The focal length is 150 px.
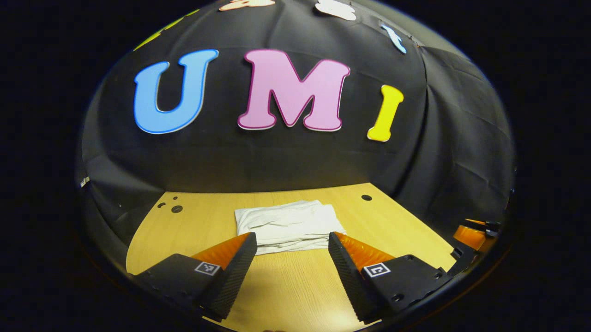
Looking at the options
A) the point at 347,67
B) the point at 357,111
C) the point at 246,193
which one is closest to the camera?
the point at 347,67

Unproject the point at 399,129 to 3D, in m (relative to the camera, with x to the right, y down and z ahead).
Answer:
(0.496, -0.213, 0.553)

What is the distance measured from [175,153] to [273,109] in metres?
0.381

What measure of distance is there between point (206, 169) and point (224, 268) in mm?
488

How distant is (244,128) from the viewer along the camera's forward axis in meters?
0.406

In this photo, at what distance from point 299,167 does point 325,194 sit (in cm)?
18.8

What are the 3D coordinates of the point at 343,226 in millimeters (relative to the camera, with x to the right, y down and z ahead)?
(162, 221, 447)

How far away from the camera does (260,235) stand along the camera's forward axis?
1.222 ft

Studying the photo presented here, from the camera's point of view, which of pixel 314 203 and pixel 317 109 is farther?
pixel 314 203

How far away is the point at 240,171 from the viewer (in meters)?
0.504

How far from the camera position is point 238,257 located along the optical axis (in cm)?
9.0

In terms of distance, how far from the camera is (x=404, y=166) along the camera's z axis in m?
0.708

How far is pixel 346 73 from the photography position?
37.2 centimetres

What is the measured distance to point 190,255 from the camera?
25.9cm

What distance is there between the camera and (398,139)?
1.908 ft

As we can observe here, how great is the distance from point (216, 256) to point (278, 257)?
0.305 m

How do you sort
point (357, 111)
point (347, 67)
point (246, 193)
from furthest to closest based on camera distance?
point (246, 193) > point (357, 111) > point (347, 67)

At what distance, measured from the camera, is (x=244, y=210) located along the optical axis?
1.554 ft

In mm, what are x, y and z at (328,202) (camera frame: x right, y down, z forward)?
(134, 151, 571)

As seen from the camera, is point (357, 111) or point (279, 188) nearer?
point (357, 111)

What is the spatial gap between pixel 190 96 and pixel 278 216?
50.6cm

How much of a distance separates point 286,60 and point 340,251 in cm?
49.5

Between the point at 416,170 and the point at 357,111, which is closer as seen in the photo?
the point at 357,111
